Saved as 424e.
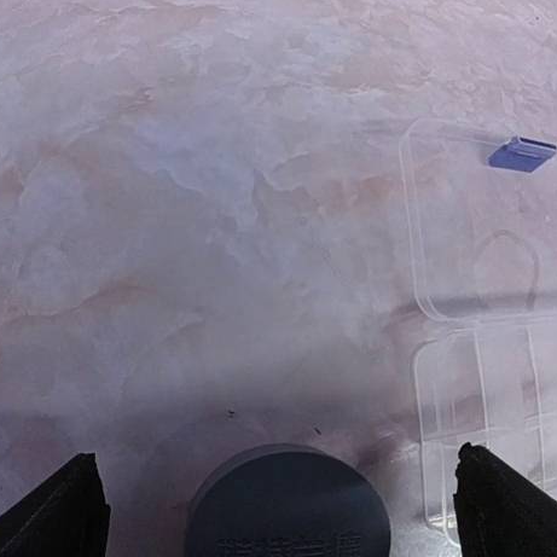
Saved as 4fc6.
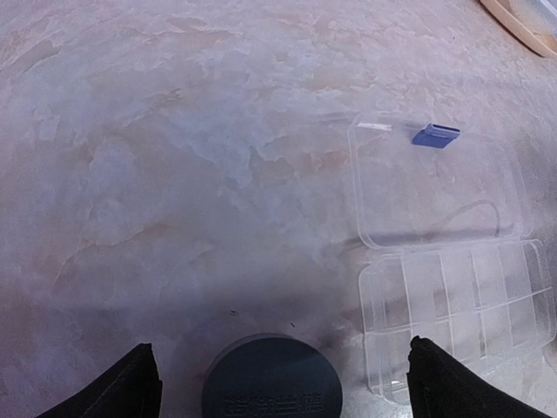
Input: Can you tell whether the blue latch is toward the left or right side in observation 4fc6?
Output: Right.
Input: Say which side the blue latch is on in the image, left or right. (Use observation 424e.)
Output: Right.
